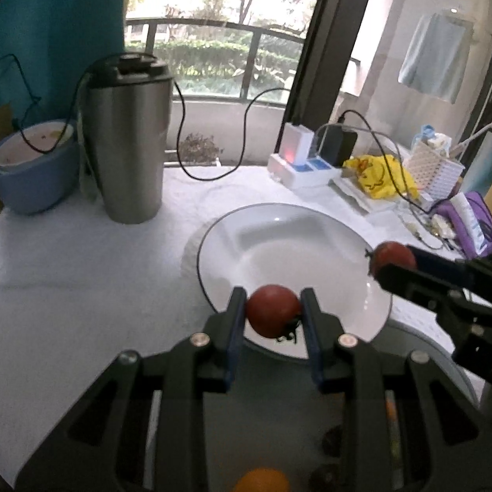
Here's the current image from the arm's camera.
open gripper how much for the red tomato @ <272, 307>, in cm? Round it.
2 centimeters

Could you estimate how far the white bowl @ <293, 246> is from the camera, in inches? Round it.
10 inches

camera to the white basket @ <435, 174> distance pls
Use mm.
377 millimeters

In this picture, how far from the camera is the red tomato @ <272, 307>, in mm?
106 millimeters

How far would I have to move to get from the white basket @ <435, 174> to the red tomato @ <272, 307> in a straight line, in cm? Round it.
44 centimeters

